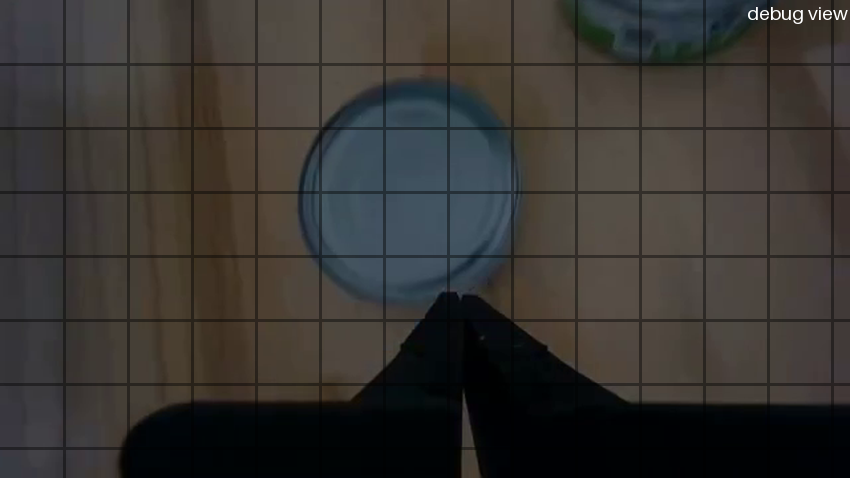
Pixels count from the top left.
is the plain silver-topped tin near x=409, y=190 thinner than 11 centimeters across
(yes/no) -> Yes.
